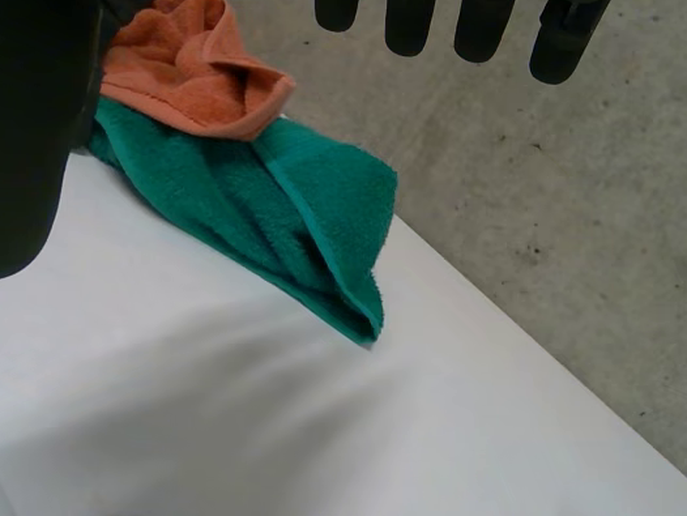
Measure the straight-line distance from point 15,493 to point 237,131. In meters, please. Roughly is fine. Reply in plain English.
From point 15,493 to point 237,131 it is 0.21 m.

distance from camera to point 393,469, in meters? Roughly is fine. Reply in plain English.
From where the picture was taken, point 393,469 is about 0.26 m away.

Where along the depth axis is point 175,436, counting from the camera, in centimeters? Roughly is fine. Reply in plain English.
Point 175,436 appears at a camera distance of 20 cm.

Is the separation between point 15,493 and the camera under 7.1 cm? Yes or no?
No.

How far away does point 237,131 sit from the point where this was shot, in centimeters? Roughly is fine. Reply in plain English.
The range from the camera to point 237,131 is 30 cm.

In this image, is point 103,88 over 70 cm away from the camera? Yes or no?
No.

